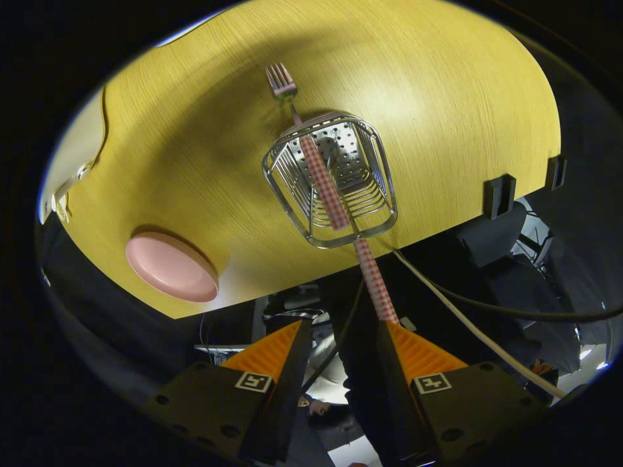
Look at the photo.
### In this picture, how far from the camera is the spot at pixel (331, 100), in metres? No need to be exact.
0.17 metres

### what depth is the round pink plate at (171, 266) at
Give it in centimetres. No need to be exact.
34 centimetres

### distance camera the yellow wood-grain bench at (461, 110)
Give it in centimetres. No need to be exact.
16 centimetres

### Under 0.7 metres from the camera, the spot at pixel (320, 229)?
yes

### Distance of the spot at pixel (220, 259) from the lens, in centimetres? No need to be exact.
34 centimetres

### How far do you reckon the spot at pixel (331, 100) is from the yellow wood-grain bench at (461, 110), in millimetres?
151 millimetres

